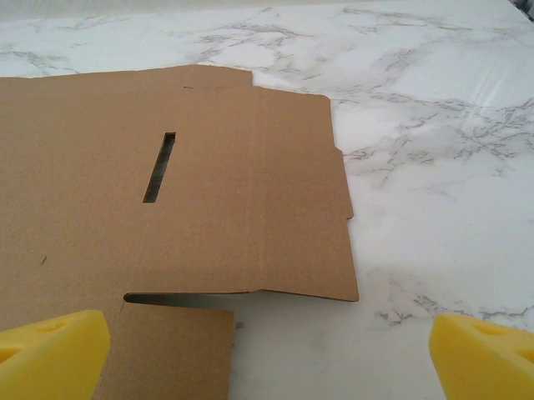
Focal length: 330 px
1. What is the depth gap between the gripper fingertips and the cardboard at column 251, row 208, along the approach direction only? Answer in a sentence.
The cardboard at column 251, row 208 lies ahead of the gripper tips, along the gripper axis, by 8.4 cm.
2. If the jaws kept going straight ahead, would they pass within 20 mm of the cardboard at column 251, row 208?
Yes.
